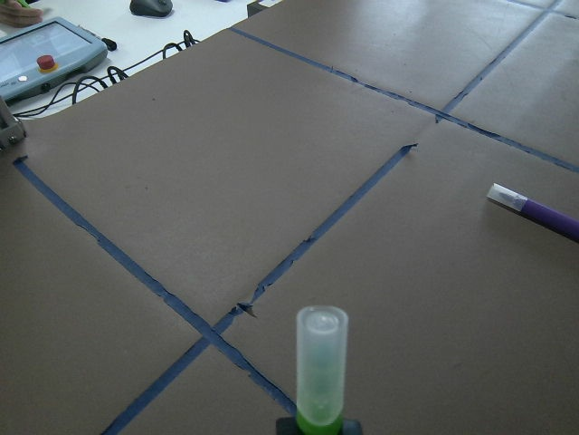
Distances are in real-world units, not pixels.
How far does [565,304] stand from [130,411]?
360mm

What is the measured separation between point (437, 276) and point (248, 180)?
8.71 inches

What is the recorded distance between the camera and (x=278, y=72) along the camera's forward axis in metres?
0.62

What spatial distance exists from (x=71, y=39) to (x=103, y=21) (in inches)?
6.13

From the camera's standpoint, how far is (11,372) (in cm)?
33.0

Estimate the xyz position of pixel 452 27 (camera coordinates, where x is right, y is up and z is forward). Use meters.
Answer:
(0.270, 0.318, 0.696)

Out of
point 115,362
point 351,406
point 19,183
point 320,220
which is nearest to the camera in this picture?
point 351,406

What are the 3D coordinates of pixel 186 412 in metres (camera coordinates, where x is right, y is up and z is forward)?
(-0.075, -0.141, 0.307)

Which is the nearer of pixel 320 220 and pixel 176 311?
pixel 176 311

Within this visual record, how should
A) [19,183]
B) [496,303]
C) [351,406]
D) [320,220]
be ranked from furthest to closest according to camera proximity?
1. [19,183]
2. [320,220]
3. [496,303]
4. [351,406]

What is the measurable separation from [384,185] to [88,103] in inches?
16.37

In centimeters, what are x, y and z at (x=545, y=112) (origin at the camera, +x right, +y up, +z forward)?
(32.4, 13.6, 53.3)

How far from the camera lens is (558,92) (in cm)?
56.1

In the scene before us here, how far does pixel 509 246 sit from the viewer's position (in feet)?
1.30

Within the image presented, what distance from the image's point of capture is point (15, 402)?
315 mm

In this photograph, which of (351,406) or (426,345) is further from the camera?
(426,345)

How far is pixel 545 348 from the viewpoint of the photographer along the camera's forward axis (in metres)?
0.33

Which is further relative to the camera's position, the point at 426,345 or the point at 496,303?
the point at 496,303

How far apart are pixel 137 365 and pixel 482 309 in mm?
286

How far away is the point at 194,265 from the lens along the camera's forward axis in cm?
39.3

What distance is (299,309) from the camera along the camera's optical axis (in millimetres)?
359

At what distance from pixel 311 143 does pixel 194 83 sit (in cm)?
21.5

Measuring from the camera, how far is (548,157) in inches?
18.91
